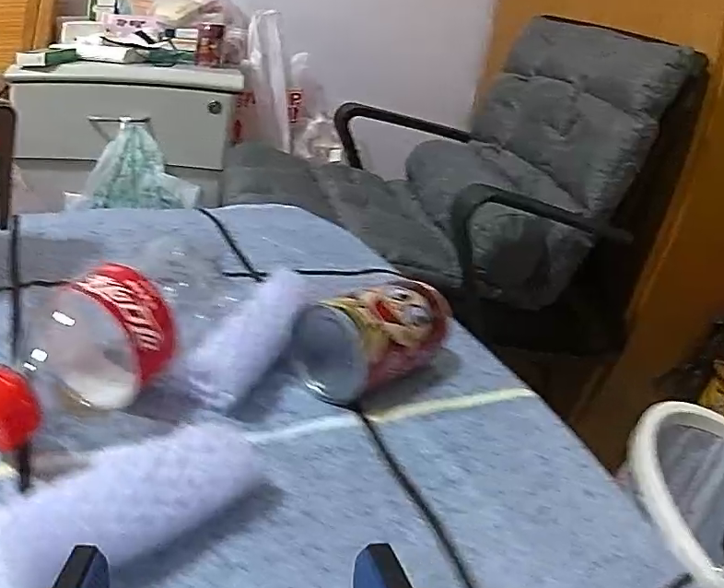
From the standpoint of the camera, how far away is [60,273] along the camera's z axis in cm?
32.8

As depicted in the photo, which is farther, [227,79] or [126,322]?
[227,79]

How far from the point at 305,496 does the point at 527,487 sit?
0.394ft

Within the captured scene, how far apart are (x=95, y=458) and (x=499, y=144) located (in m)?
0.853

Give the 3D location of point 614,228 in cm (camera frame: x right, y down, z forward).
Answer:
(33.5, -9.8, 69.3)

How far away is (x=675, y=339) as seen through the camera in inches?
33.83

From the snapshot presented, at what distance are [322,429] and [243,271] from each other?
0.164m

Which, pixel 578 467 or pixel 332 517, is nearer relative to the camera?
pixel 332 517

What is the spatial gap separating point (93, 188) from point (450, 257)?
1.888 feet

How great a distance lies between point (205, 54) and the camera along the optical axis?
0.952 metres

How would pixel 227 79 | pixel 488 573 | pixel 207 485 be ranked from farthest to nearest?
pixel 227 79 → pixel 488 573 → pixel 207 485

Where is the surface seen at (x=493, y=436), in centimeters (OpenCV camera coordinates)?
(7.3, 7.4, 29.7)

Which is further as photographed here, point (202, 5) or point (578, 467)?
point (202, 5)

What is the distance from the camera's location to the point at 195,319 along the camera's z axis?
0.264 metres

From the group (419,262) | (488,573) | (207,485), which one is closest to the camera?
(207,485)

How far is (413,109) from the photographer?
55.92 inches

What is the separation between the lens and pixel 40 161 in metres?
0.842

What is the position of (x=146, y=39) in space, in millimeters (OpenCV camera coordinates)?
(-384, -522, 983)

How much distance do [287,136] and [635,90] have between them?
76.2 cm

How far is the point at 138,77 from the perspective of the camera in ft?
2.706

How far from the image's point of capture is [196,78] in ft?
2.823

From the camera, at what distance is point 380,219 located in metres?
0.766

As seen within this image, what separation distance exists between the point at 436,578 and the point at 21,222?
1.256 ft
